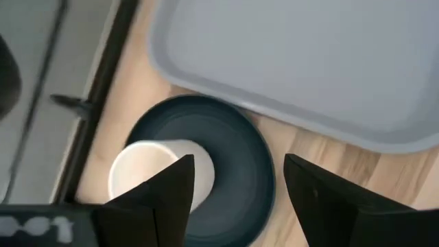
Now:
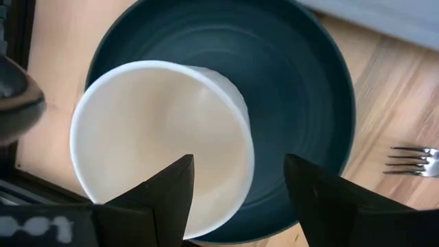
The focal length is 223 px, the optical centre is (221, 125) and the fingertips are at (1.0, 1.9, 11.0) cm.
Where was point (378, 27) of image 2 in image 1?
[296, 123]
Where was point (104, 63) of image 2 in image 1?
[137, 134]
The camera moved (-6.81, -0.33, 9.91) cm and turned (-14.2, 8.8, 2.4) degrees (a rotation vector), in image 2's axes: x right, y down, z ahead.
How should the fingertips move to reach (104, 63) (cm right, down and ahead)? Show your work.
Match in image 1: (137, 134)
Lens distortion: small, but the parallax is too slight for a reliable depth
Depth ≈ 16.9 cm
Right of the camera = (x - centre x) · depth / focal length = (104 - 221) · 16.9 / 223 = -8.9 cm
Down from the camera = (y - centre y) · depth / focal length = (63 - 125) · 16.9 / 223 = -4.7 cm
From the fingertips = (right, down, depth) - fingertips = (-8.9, -4.7, 16.9) - (1.0, 1.9, 11.0) = (-9.9, -6.6, 5.9) cm
Between the fingers? no
